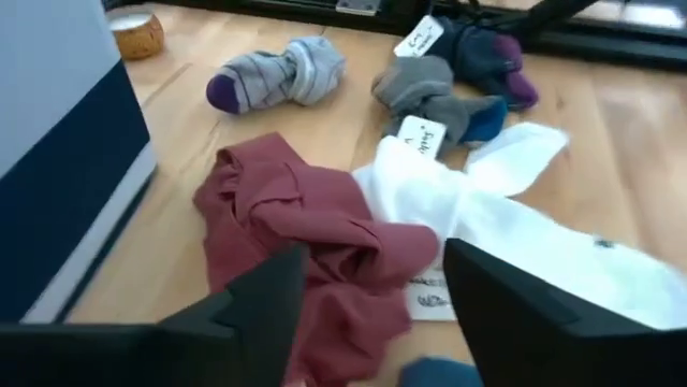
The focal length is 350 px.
the spot at (661, 197) distance from lens: 274 millimeters
distance between the spot at (237, 84) and the spot at (661, 197): 362 millimeters
distance camera to the spot at (470, 87): 358 millimeters
depth reading for the spot at (154, 34): 385 millimeters
the spot at (228, 213) camera distance: 219 millimeters
the spot at (381, 305) distance from viewpoint: 171 millimeters
depth to the spot at (77, 170): 198 millimeters
